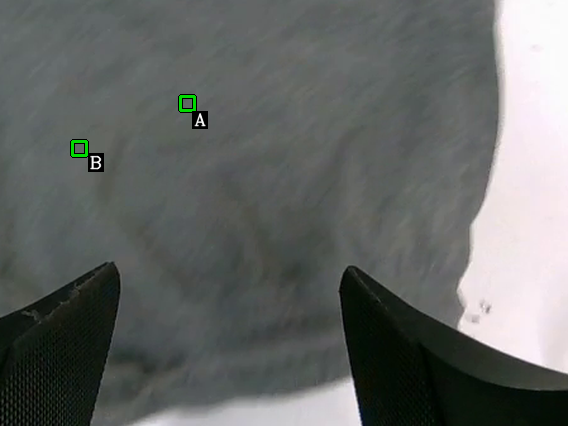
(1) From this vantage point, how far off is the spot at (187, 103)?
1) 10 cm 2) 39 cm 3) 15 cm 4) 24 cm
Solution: 4) 24 cm
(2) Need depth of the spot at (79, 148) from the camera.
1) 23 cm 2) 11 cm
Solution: 1) 23 cm
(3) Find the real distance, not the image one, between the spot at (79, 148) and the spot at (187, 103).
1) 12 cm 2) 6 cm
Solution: 2) 6 cm
